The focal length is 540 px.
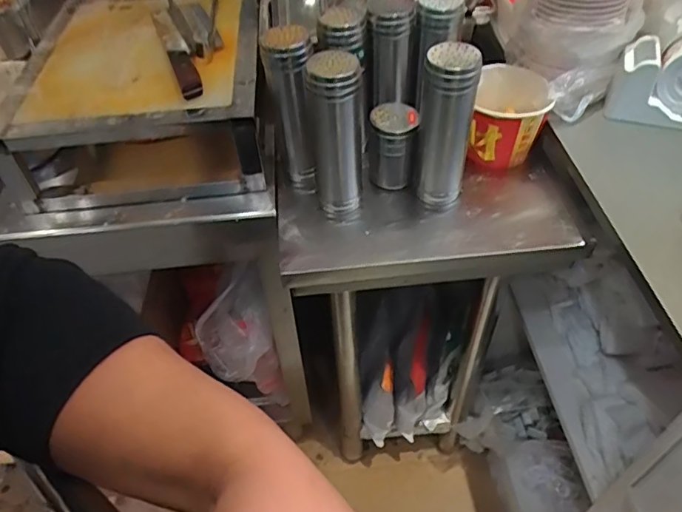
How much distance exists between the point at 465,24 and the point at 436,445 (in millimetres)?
923

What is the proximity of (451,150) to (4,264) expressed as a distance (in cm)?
51.5

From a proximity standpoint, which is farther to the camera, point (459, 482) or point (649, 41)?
point (459, 482)

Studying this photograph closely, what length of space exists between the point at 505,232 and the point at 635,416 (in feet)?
1.03

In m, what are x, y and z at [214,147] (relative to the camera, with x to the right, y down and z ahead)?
(-0.170, -0.146, 0.728)

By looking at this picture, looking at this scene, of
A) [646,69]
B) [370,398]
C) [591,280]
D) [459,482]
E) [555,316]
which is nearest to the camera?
[646,69]

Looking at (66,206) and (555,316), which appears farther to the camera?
(555,316)

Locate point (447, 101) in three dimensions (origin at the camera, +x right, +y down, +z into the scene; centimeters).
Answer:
(12.2, -17.6, 61.9)

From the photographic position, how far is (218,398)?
241 millimetres

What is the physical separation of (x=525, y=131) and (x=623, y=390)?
1.300 feet

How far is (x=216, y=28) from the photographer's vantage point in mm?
788

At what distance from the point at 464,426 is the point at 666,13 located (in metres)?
0.80

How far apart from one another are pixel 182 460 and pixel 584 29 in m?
0.71

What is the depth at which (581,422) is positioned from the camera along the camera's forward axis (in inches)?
32.23

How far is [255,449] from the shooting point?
0.21 metres

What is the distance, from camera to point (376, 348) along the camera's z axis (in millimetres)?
1079

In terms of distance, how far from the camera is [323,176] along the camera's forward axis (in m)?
0.71

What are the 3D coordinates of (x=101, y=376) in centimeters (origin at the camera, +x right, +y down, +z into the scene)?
(-10.9, 5.5, 24.6)

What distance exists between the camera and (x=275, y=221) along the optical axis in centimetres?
73.1

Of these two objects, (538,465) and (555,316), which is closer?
(555,316)

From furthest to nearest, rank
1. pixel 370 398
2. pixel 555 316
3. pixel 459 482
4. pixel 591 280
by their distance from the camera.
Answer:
pixel 459 482 → pixel 370 398 → pixel 555 316 → pixel 591 280

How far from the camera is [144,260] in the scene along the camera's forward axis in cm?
78.8

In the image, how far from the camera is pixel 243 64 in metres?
0.73
